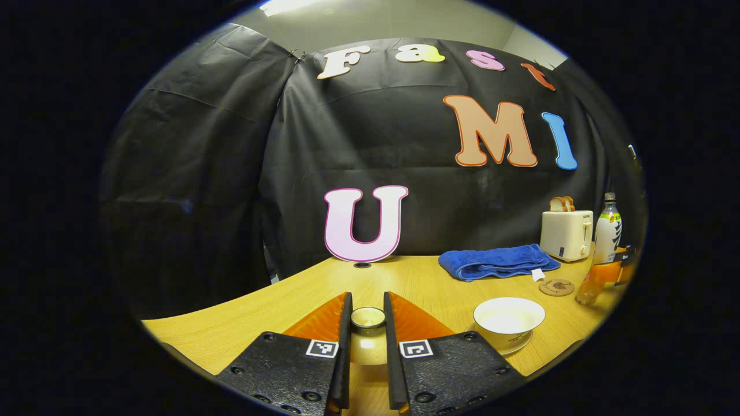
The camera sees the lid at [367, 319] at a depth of 3.9 inches.
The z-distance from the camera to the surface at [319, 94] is 30.6 inches.
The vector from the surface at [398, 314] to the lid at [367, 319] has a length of 0.8 inches.
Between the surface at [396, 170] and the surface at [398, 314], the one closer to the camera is the surface at [398, 314].
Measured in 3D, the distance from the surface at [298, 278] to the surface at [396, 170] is 20.1 inches.
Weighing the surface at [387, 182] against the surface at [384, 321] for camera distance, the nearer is the surface at [384, 321].
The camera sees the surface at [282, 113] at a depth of 32.0 inches.
